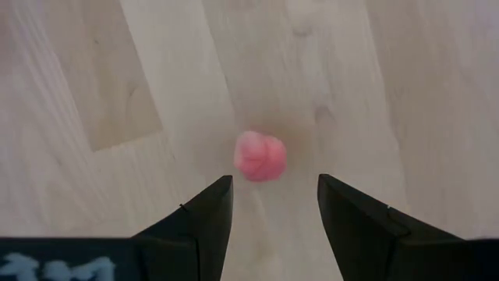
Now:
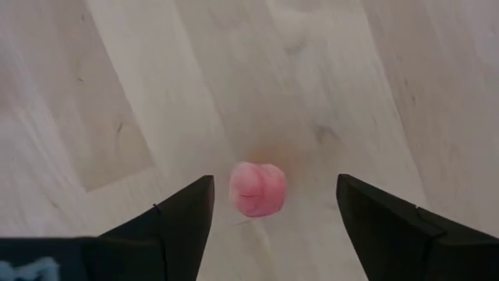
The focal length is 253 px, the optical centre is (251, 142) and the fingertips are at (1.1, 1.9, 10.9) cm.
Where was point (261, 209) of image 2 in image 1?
[262, 174]
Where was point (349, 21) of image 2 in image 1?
[352, 15]
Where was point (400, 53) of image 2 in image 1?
[393, 48]
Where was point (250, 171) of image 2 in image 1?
[255, 138]
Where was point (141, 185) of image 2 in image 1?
[148, 148]
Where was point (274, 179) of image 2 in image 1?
[276, 146]
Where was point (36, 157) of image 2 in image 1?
[44, 114]
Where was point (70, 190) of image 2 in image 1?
[77, 149]
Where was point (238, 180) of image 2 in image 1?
[244, 146]
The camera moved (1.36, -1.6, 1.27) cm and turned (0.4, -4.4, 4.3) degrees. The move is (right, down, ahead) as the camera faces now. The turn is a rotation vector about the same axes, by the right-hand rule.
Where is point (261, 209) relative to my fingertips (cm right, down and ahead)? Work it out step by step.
Match in image 1: (262, 174)
Lens distortion: small
Without the rotation = (262, 174) rotated by (-0.4, 4.4, -4.3) degrees = (284, 174)
Disparity in y = 174 - 209 = -35 px
Pixels from centre = 174 - 142 = 32 px
Depth = (focal length * move down - pixels from centre * move ahead) / disparity = (253 * (-1.6) - 32 * 1.27) / (-35) = (-404.8 - 40.64) / (-35) = -445.44 / (-35) = 12.7 cm
Right of the camera = (x - centre x) * depth / focal length = (261 - 251) * 12.7 / 253 = 0.5 cm
Down from the camera = (y - centre y) * depth / focal length = (209 - 142) * 12.7 / 253 = 3.4 cm
Offset = (right, down, depth) - fingertips = (0.5, 3.4, 12.7) - (1.1, 1.9, 10.9) = (-0.6, 1.5, 1.8) cm
Between the fingers? no
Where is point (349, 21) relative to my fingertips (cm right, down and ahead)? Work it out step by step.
Match in image 1: (352, 15)
Lens distortion: small
Without the rotation = (352, 15) rotated by (-0.4, 4.4, -4.3) degrees = (365, 5)
Disparity in x = 365 - 349 = 16 px
Pixels from centre = 365 - 251 = 114 px
Depth = (focal length * move right - pixels from centre * move ahead) / disparity = (253 * 1.36 - 114 * 1.27) / 16 = (344.08 - 144.78) / 16 = 199.3 / 16 = 12.5 cm
Right of the camera = (x - centre x) * depth / focal length = (349 - 251) * 12.5 / 253 = 4.8 cm
Down from the camera = (y - centre y) * depth / focal length = (21 - 142) * 12.5 / 253 = -6.0 cm
Offset = (right, down, depth) - fingertips = (4.8, -6.0, 12.5) - (1.1, 1.9, 10.9) = (3.7, -7.9, 1.6) cm
Between the fingers? no
